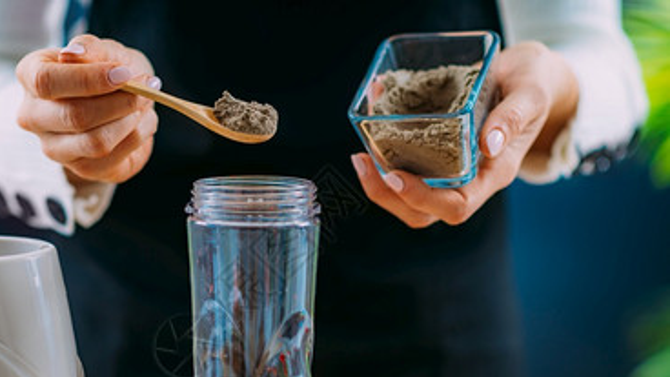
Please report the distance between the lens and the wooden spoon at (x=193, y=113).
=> The wooden spoon at (x=193, y=113) sits about 33.0 in away.
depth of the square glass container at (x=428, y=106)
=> 36.2 in or so.
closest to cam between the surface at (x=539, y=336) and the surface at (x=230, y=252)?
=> The surface at (x=230, y=252) is closest.
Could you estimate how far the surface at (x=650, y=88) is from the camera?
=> 43.5 in, roughly.
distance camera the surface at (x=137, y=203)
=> About 42.6 in.
